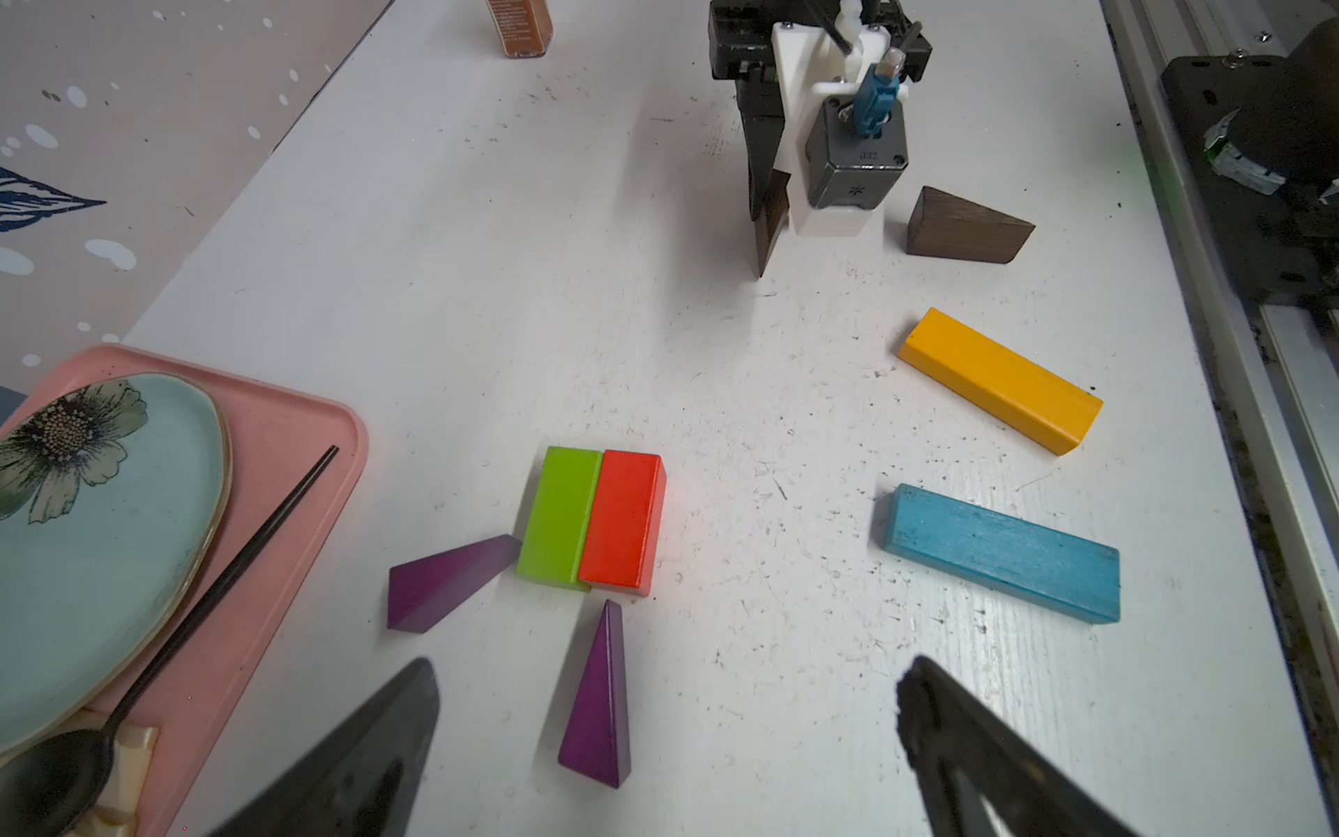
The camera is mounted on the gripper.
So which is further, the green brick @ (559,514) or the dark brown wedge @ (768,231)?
the dark brown wedge
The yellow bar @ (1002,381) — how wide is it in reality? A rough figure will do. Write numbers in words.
thirty-two millimetres
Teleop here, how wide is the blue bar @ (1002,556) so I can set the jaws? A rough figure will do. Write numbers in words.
thirty-two millimetres
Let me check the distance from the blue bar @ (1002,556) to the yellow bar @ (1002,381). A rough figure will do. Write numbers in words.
eighty-five millimetres
